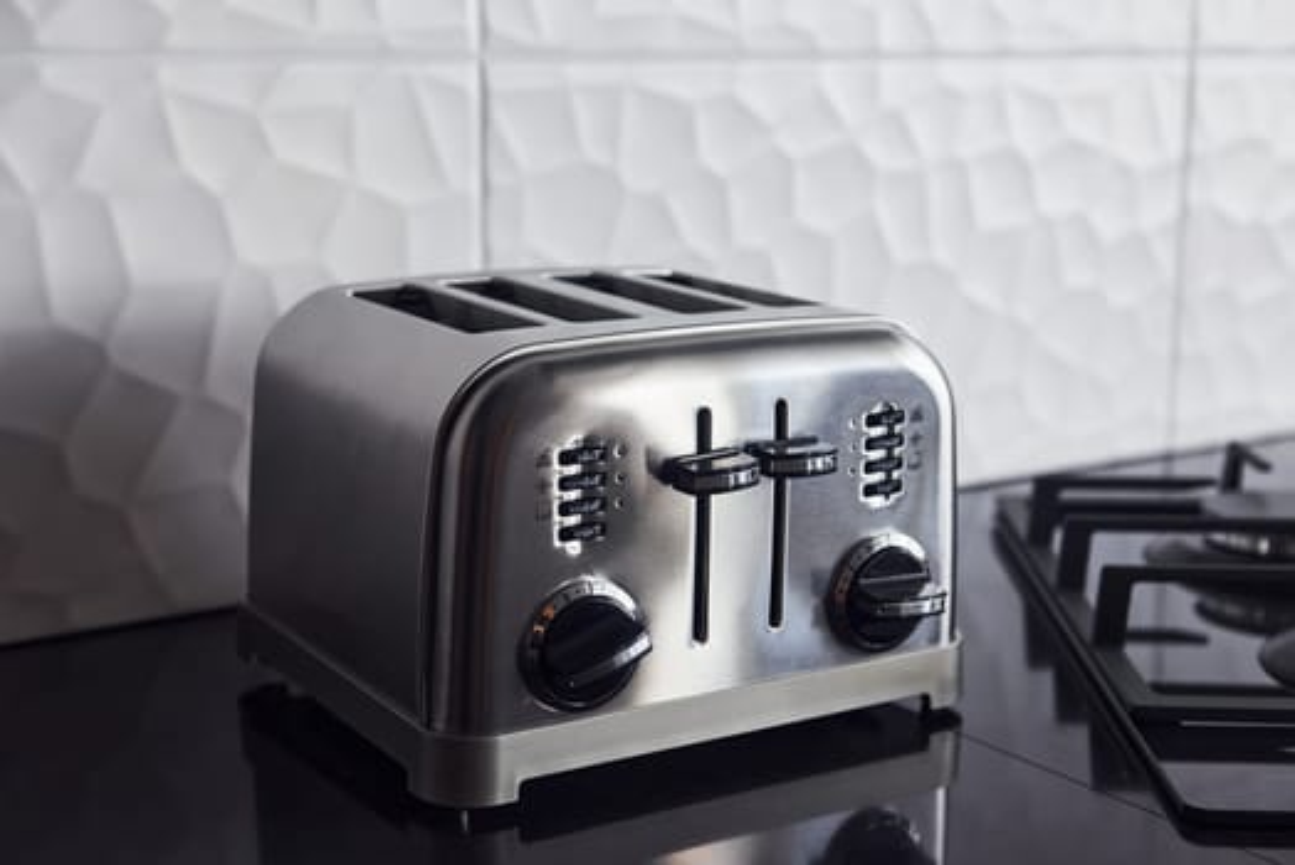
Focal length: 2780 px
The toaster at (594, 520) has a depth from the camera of 1.18 m.
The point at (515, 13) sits 1.47 m from the camera.
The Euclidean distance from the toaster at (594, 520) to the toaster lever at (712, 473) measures 0.06 m.
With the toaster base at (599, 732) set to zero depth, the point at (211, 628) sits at 0.22 m.
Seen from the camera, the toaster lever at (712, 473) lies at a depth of 1.19 m.
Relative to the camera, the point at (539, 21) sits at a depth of 1.48 m.
